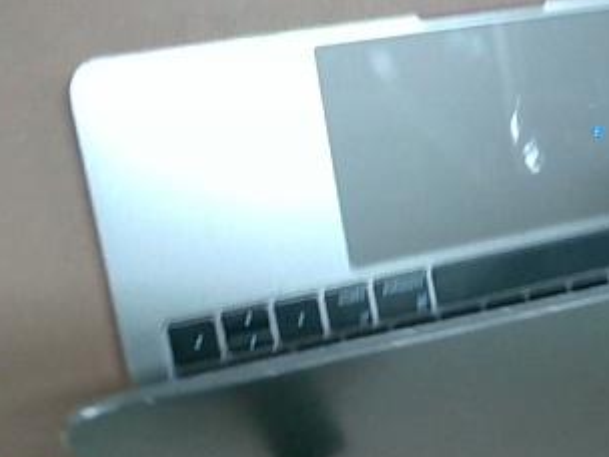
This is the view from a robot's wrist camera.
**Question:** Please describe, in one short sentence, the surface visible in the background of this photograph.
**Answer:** The background is a plain brown surface.

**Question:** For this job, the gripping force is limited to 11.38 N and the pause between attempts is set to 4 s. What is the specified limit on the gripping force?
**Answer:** 11.38 N

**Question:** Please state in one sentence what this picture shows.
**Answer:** The picture shows a blurry close-up of part of a silver laptop with black keys, a large grey trackpad and a partly open lid.

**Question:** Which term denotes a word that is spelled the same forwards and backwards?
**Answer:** A palindrome

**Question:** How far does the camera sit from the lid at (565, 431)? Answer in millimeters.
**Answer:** 207 mm

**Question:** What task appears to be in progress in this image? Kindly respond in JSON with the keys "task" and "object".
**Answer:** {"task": "opening or closing the lid", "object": "laptop"}

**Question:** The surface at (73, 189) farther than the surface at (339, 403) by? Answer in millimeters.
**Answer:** 111 mm

